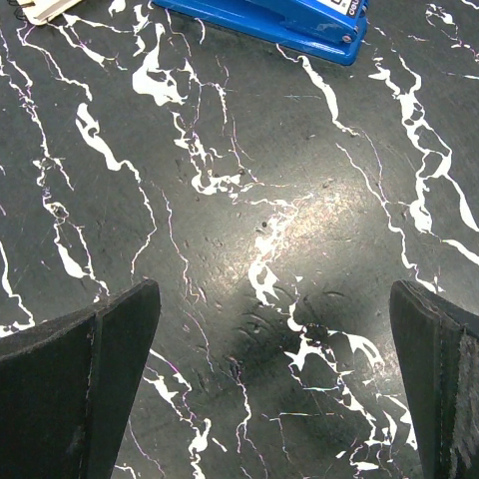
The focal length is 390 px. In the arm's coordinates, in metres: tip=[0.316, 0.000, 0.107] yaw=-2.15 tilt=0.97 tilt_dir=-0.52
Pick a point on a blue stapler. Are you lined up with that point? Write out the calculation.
Blue stapler: at (326, 29)
Going straight down, the gripper lands at: (292, 284)
Offset right in the picture: about 0.022 m
Offset up in the picture: about 0.151 m
Picture right, in the arm's axes = (cos(yaw), sin(yaw)) = (cos(-2.15), sin(-2.15)) = (-0.547, -0.837)
Picture up, in the arm's axes = (-sin(yaw), cos(yaw)) = (0.837, -0.547)
Move = offset right * picture right + offset up * picture up = 0.022 * (-0.547, -0.837) + 0.151 * (0.837, -0.547) = (0.114, -0.101) m
New position = tip + move = (0.316, 0.000) + (0.114, -0.101) = (0.430, -0.101) m
Length of the move = sqrt(0.114^2 + (-0.101)^2) = 0.152 m
Lined up (within 0.02 m)? 0.152 >= 0.02, so no
